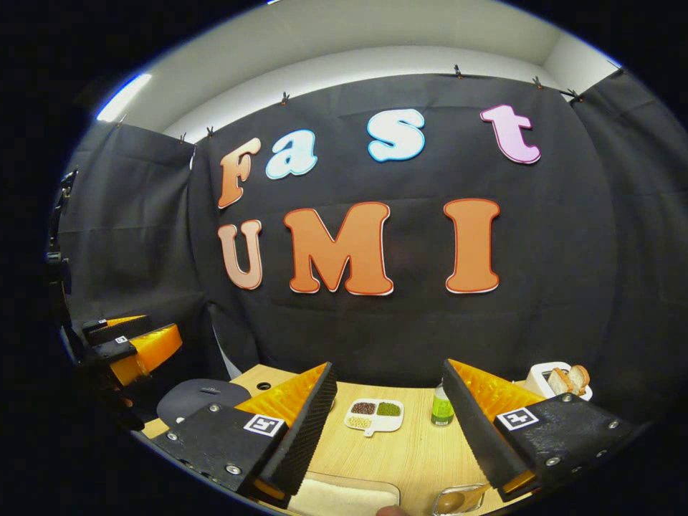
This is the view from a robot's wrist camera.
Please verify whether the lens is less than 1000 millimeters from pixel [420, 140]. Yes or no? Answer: Yes.
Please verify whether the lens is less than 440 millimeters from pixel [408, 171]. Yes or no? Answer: No.
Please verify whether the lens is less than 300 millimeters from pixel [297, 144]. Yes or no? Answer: No.
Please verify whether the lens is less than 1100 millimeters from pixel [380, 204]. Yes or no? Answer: Yes.
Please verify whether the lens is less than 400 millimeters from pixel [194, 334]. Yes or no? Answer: No.
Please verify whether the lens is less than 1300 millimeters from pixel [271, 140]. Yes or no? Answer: Yes.
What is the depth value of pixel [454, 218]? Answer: Around 616 millimeters.
